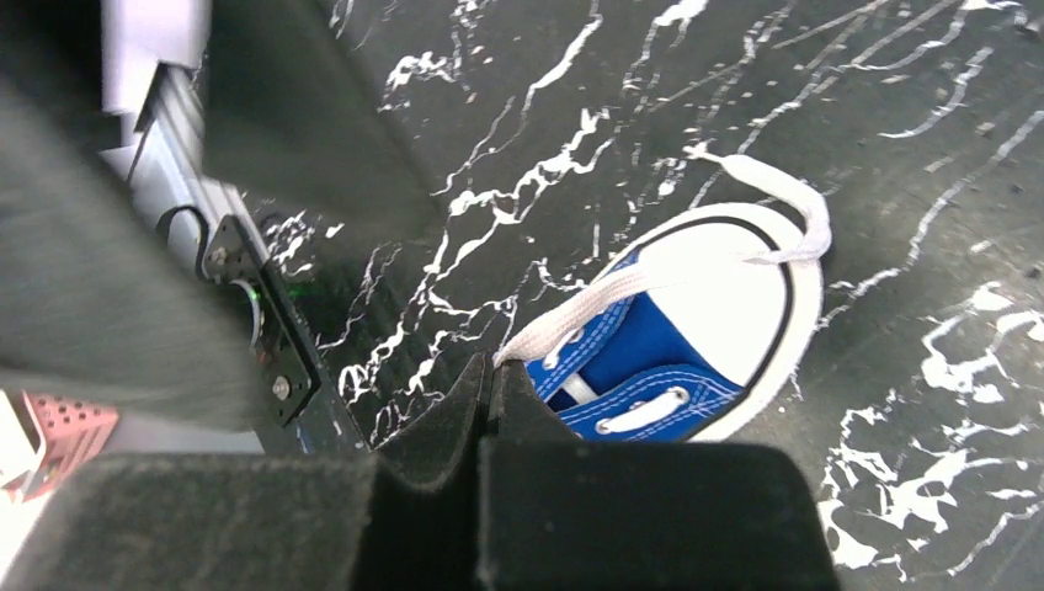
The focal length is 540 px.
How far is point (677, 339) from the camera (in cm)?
21.4
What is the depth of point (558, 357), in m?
0.231
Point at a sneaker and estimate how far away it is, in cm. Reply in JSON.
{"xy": [661, 357], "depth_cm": 22.0}
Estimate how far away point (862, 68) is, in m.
0.210
